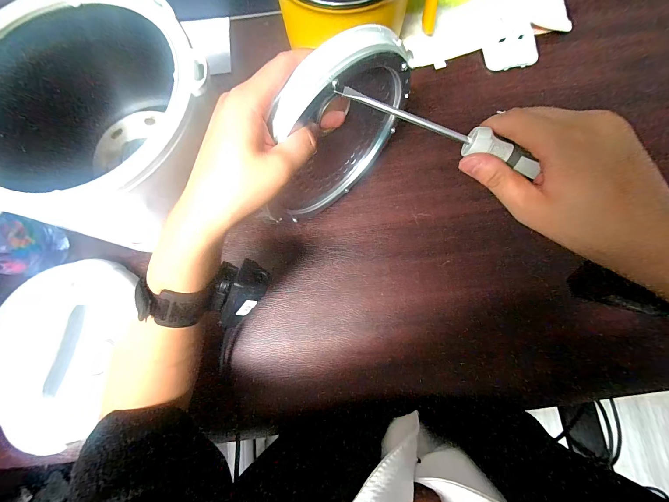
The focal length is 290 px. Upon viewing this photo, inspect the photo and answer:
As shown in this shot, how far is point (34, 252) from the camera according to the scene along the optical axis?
347 millimetres

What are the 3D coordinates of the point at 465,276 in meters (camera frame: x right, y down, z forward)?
(0.161, 0.032, 0.353)

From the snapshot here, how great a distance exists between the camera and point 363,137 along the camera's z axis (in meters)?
0.310

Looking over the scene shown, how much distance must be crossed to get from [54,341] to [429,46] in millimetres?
639

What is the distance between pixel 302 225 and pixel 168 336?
202mm

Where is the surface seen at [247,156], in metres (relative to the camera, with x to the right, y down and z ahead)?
(-0.057, -0.061, 0.186)

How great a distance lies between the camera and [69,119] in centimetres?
31.6

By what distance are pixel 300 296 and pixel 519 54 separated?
477 millimetres

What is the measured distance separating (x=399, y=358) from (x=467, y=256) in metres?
0.150

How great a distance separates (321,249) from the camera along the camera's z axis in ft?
1.231

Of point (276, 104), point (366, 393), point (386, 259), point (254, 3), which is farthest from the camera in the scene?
point (254, 3)

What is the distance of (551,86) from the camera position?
16.39 inches

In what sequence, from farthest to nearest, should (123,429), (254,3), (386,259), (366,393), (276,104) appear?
(254,3), (386,259), (366,393), (123,429), (276,104)

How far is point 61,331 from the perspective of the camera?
0.342 metres

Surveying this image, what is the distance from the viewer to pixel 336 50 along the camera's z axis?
19.3 cm

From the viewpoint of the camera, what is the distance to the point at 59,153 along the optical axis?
1.015 ft

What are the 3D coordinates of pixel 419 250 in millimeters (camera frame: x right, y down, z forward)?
(111, -1, 373)

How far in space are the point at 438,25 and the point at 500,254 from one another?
361 millimetres

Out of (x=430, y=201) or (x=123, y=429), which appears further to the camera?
(x=430, y=201)

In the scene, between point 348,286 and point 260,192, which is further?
point 348,286

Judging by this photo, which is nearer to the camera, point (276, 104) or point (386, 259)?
point (276, 104)

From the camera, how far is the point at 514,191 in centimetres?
18.9

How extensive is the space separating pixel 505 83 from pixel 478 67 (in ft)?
0.155
